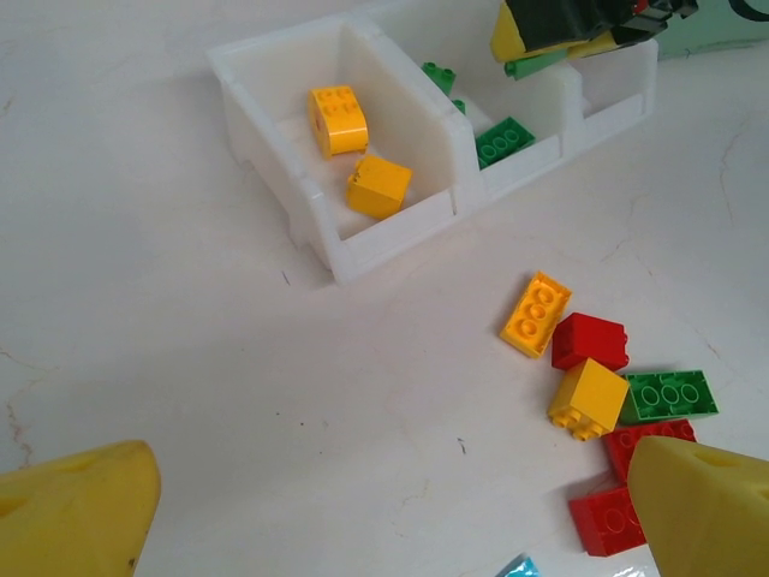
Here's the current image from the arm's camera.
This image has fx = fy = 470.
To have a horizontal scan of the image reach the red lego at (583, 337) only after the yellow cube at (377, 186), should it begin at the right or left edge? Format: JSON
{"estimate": "left"}
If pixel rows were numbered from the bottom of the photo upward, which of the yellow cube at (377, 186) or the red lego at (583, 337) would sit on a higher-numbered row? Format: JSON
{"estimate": "the yellow cube"}
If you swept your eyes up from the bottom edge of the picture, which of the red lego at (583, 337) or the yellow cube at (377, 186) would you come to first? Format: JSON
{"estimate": "the red lego"}
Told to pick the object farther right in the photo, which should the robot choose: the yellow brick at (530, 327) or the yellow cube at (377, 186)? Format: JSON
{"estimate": "the yellow brick"}
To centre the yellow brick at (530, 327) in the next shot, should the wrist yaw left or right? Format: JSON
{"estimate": "right"}
